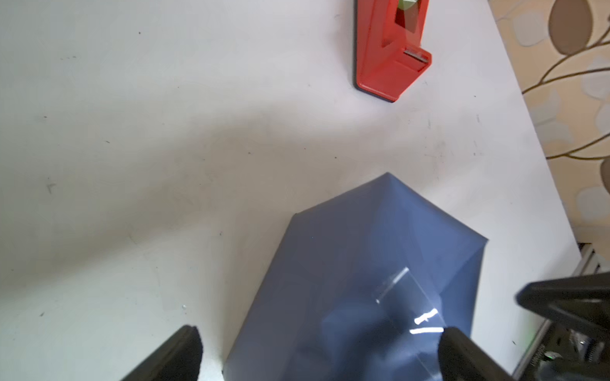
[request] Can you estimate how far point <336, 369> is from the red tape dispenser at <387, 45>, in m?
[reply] 0.267 metres
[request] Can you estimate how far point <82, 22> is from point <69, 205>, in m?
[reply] 0.127 metres
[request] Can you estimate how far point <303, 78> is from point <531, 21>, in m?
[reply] 0.523 metres
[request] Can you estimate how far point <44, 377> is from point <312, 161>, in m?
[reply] 0.230 metres
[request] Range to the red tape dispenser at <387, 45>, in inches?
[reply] 10.1 inches
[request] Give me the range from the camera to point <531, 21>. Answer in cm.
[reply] 47.6 centimetres
